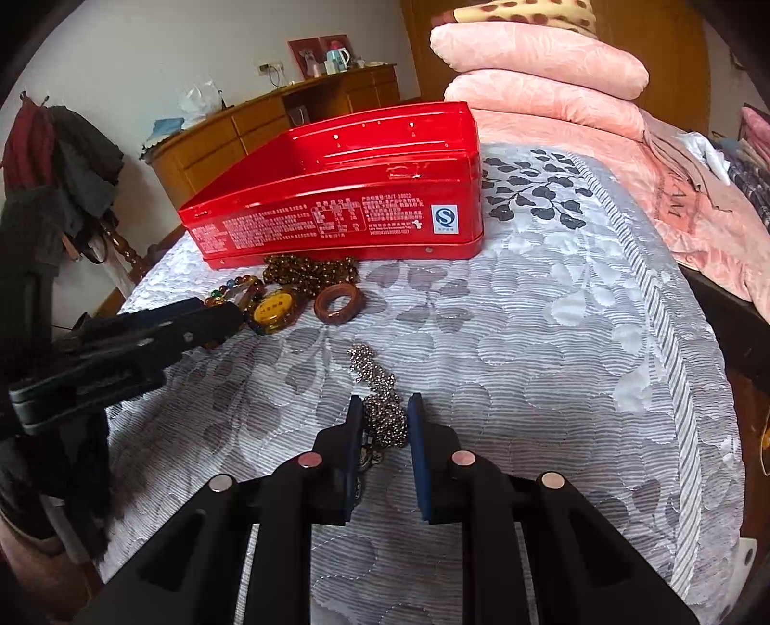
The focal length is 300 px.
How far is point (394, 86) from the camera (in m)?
2.09
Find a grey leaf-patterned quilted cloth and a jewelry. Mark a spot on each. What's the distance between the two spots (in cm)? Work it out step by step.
Grey leaf-patterned quilted cloth: pixel (568, 350), depth ≈ 12.6 cm
Jewelry: pixel (343, 289), depth ≈ 17.7 cm
Difference across the image ≈ 12.0 cm
Depth difference = 17.7 - 12.6 = 5.1 cm
Distance = sqrt(difference across the image^2 + depth difference^2) = sqrt(12.0^2 + 5.1^2) = 13.0 cm
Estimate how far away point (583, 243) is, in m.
0.17
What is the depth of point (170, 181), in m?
1.20
